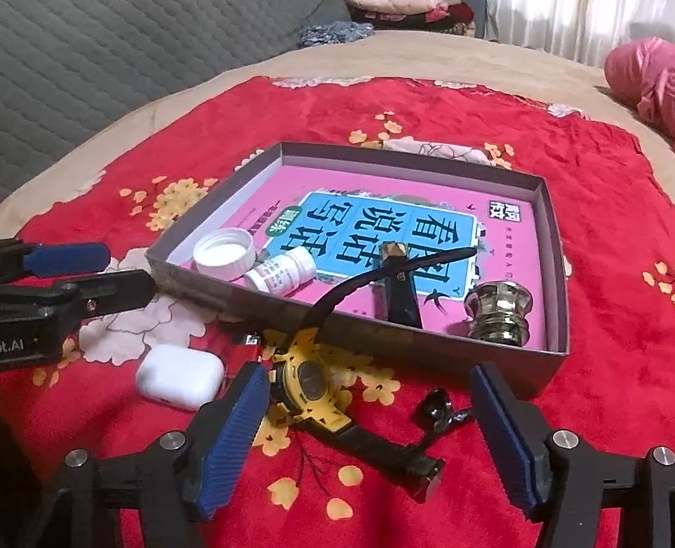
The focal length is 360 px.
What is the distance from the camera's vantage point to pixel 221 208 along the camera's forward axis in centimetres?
33.9

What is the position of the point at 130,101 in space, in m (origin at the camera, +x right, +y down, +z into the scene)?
(-0.511, -0.411, 0.699)

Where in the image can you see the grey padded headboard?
[86,18]

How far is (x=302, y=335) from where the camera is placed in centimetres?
19.8

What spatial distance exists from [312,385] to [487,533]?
4.95 inches

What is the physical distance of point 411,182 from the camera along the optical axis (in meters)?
0.369

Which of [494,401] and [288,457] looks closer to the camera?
[494,401]

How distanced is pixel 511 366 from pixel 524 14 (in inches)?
112.16

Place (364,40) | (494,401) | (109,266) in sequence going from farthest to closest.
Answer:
(364,40)
(109,266)
(494,401)

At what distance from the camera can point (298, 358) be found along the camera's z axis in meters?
0.199

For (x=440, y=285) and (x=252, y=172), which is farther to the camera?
(x=252, y=172)

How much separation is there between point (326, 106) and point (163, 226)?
346 millimetres

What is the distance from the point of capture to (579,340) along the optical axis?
0.209 meters

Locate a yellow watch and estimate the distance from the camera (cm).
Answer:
[309, 386], 19.7 cm

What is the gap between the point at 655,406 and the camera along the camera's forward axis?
15.8cm

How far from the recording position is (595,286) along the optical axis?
24.1cm

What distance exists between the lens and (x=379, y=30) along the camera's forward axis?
4.917ft

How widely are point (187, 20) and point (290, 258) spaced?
0.960 meters

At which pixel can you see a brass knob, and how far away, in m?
[499, 319], 0.184 m

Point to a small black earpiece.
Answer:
[435,410]

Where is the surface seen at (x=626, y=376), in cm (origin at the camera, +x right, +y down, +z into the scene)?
(19.8, 7.3, 18.4)
